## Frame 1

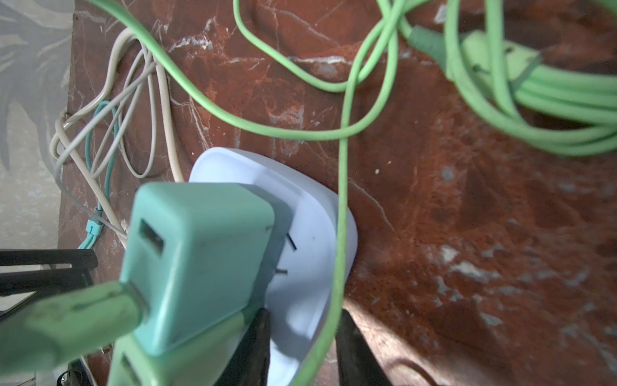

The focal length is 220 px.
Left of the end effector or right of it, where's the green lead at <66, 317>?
Left, no doubt.

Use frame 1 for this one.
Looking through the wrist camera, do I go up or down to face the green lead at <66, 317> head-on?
Head up to aim at the green lead at <66, 317>.

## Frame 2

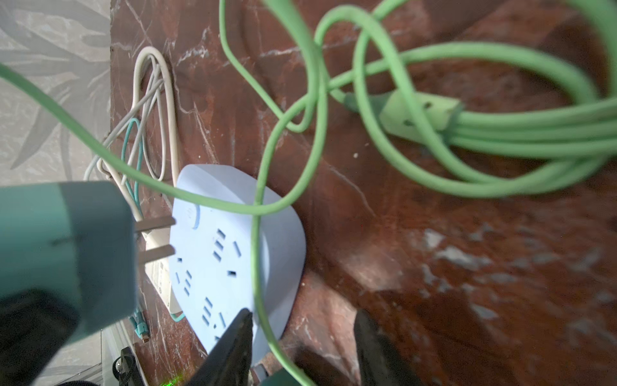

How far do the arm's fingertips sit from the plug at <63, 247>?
My estimate: 8 cm.

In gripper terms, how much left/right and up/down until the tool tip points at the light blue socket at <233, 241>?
Needs 3 cm left and 2 cm up to point at the light blue socket at <233, 241>.

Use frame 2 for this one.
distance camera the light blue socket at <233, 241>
The camera is 10 cm from the light blue socket at <233, 241>.

